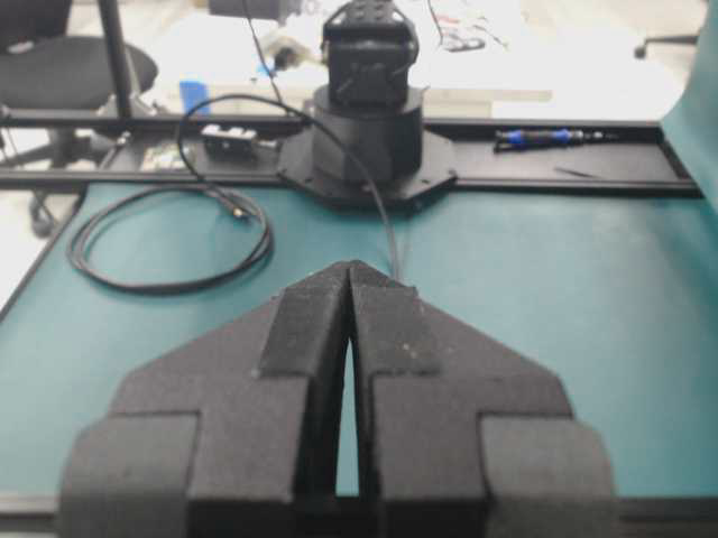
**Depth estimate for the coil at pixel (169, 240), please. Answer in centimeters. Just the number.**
67.7

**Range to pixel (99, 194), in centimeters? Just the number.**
75.0

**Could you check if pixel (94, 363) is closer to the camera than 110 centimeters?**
yes

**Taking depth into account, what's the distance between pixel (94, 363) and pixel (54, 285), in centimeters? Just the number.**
12.3

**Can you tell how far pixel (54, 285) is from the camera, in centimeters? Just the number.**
61.6

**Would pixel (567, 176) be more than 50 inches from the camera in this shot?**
no

